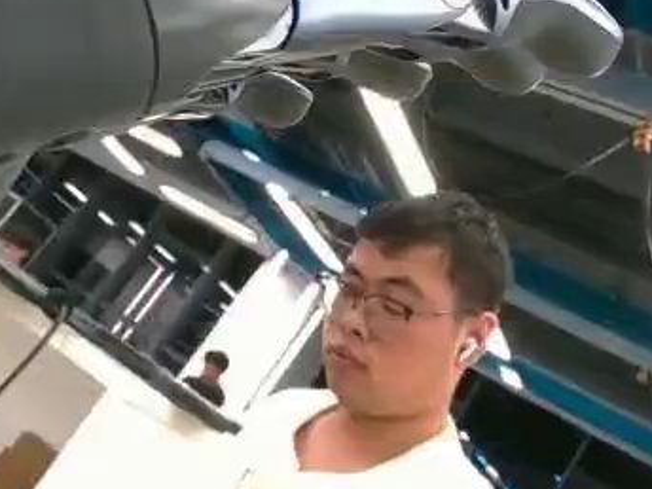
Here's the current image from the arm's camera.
How far apart are point x=406, y=472 and point x=374, y=325 in real space, point to point?
A string stretched from point x=406, y=472 to point x=374, y=325 would measure 16.1 cm.
Looking at this photo, what's the depth of point x=406, y=446?
The camera is separated from point x=406, y=446 by 88.6 cm.
What distance is there between point x=408, y=340 and point x=391, y=381?
Going straight from point x=408, y=340 to point x=391, y=381 covers 4.8 cm.
What distance is point x=374, y=325 from the camera at?
The distance from the camera to point x=374, y=325 is 84.7 cm.
Report the depth value at point x=408, y=340.
The camera depth at point x=408, y=340 is 84.3 cm.
In this picture, how far from the camera is point x=391, y=381?
From the lens, point x=391, y=381 is about 85.2 cm away.
How far away does point x=406, y=472 sit from the point where this was shot?
The range from the camera to point x=406, y=472 is 85.5 cm.
